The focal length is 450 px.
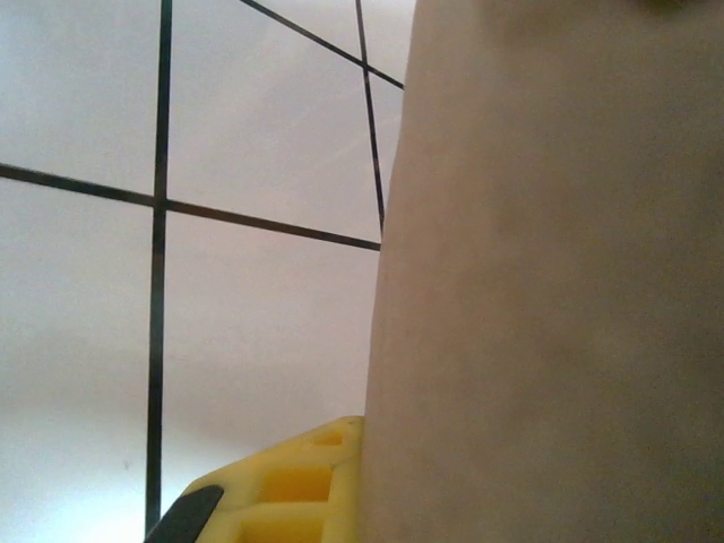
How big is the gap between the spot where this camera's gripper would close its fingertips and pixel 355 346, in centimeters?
8.4

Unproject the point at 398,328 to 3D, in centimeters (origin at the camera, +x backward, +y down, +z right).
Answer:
(-6.7, 0.8, 0.6)

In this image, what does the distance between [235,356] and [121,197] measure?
0.059 metres

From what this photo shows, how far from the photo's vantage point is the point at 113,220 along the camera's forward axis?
129 mm

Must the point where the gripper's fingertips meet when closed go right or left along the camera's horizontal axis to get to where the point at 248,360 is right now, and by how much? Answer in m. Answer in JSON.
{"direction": "left", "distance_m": 0.038}

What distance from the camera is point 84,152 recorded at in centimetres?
12.8

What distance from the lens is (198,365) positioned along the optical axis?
0.134 metres

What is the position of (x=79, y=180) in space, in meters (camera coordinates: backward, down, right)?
(-0.125, -0.026, -0.079)

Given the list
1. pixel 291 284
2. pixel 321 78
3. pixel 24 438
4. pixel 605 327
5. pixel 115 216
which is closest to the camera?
pixel 605 327

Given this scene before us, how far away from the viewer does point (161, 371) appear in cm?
12.7

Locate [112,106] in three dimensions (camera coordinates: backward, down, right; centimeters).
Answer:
(-13.7, -5.2, -7.6)

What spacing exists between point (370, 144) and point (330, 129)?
25 mm

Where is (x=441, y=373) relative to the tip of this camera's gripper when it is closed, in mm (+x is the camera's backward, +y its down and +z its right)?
(38, -22, 9)

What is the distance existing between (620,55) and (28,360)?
0.428 feet

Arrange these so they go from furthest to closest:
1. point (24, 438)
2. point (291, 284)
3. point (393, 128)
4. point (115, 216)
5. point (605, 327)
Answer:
1. point (393, 128)
2. point (291, 284)
3. point (115, 216)
4. point (24, 438)
5. point (605, 327)

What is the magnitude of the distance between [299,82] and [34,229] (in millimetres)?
123

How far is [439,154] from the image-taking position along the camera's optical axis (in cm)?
6.1

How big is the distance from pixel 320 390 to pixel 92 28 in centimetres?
14.0

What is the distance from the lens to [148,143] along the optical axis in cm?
14.2

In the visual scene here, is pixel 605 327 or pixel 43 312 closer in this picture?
pixel 605 327

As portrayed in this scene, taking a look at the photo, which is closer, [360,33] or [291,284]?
[291,284]

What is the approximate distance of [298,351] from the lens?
15.9cm

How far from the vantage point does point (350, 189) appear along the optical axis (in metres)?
0.199

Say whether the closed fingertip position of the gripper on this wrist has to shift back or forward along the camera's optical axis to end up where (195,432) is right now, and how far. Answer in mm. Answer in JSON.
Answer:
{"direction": "forward", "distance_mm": 35}

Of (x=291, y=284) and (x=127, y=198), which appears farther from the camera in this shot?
(x=291, y=284)

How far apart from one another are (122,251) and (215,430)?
5.9cm

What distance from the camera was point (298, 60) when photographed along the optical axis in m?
0.198
